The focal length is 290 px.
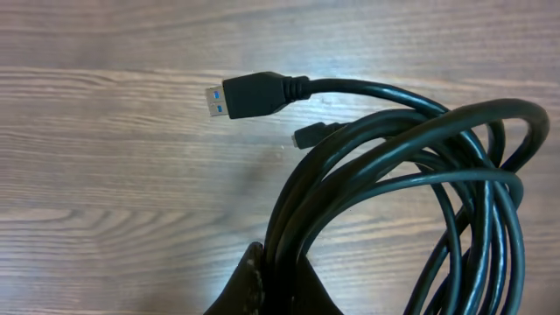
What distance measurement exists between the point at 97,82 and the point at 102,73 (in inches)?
0.49

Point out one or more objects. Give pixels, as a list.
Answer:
- moulded black USB plug [254, 94]

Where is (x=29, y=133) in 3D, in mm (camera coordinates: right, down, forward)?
(-289, -28, 322)

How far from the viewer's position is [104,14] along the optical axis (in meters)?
0.315

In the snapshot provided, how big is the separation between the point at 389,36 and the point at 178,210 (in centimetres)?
31.4

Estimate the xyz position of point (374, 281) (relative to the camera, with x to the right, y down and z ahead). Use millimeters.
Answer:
(113, 148, 340)

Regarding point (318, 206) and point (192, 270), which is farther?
point (192, 270)

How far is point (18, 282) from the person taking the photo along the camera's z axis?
1.096ft

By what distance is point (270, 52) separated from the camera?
12.60 inches

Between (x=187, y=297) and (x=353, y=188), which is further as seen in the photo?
(x=187, y=297)

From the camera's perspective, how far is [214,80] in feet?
1.053

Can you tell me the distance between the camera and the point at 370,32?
32.0 cm

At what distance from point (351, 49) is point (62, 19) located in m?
0.325

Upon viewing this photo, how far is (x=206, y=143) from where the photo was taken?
32.6 centimetres

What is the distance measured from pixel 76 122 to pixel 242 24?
0.220 meters

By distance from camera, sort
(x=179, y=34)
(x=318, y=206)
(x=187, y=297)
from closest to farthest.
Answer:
(x=318, y=206)
(x=179, y=34)
(x=187, y=297)

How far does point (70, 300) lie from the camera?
0.336 metres

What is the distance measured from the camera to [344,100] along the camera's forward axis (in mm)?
324
